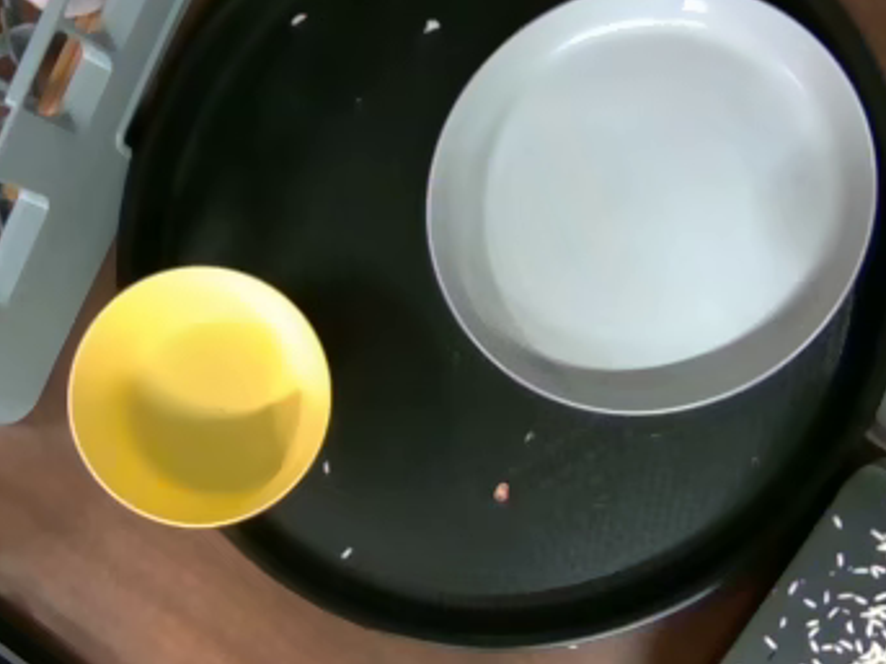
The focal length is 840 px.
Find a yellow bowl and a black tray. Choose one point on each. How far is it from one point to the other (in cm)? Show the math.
Yellow bowl: at (200, 373), depth ~ 42.8 cm
Black tray: at (288, 140), depth ~ 42.6 cm
Gap across the image ~ 12.6 cm
Depth gap = 42.8 - 42.6 = 0.2 cm
Distance = sqrt(gap across the image**2 + depth gap**2) = sqrt(12.6**2 + 0.2**2) = 12.6 cm
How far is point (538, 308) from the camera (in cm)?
39.8
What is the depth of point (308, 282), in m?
0.428
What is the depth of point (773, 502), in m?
0.375
